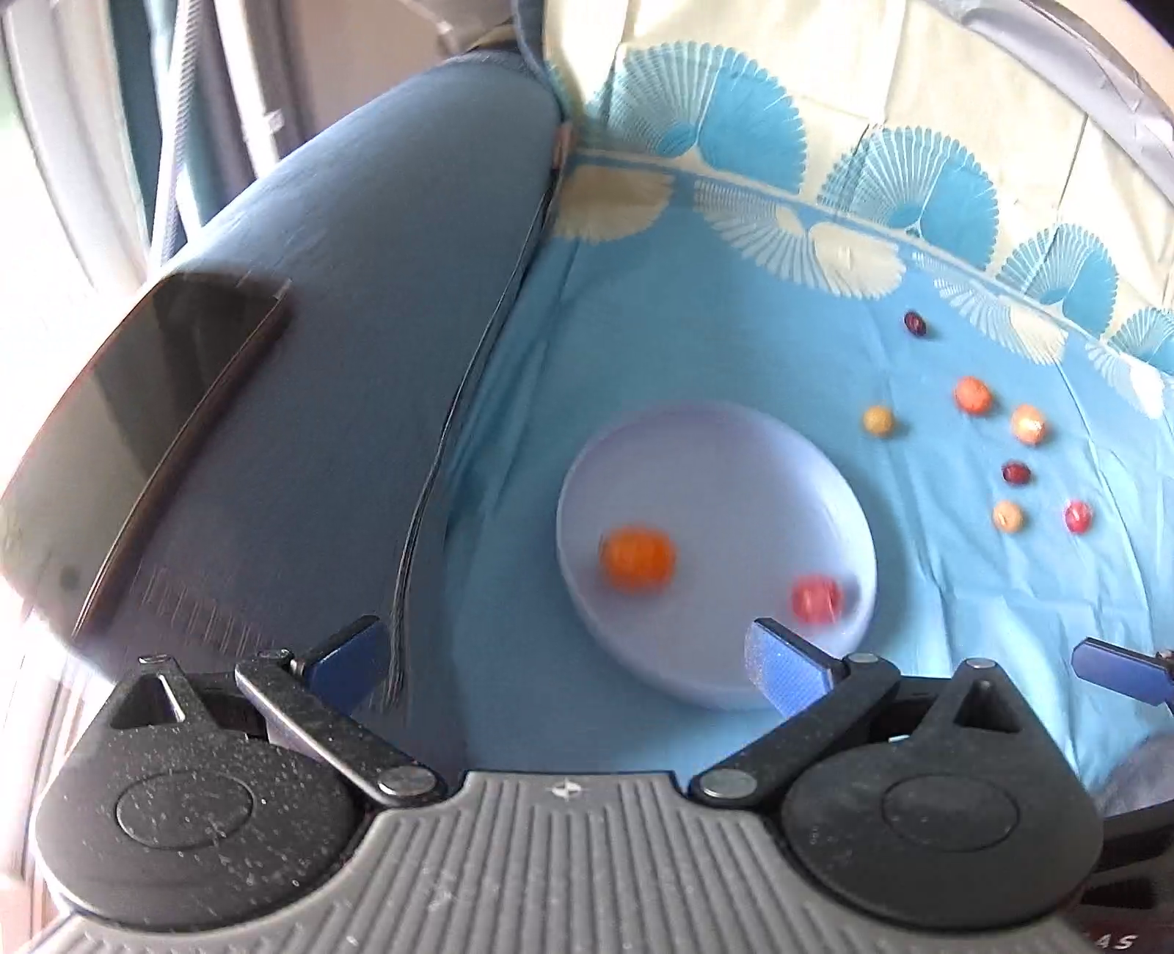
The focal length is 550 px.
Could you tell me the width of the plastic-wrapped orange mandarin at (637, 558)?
about 0.042m
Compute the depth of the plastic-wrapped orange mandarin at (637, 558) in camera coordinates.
about 0.290m
